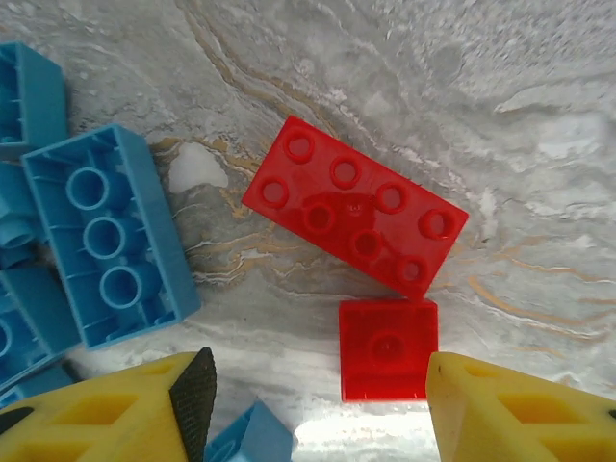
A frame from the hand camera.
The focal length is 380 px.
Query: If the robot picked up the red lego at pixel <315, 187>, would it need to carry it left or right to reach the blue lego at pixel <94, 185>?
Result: left
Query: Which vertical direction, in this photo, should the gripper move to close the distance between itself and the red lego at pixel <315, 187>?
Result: up
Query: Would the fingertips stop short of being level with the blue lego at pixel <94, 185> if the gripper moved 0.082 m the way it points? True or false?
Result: false
